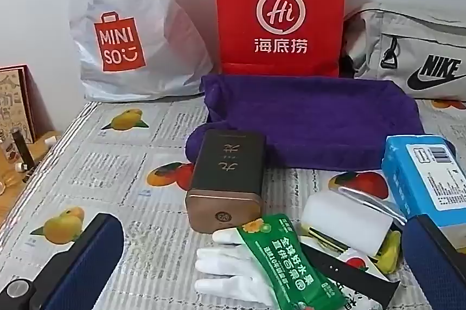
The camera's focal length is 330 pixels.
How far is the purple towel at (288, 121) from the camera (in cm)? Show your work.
True size ≈ 33.7 cm
Endpoints: (209, 117), (422, 129)
Apparent size = √((422 − 209)² + (129 − 117)²) = 213 px
Depth = focal length × true size ÷ apparent size = 330 × 33.7 ÷ 213 = 52.2 cm
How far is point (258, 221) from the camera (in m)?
0.34
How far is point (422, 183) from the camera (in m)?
0.35
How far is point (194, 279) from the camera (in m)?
0.31
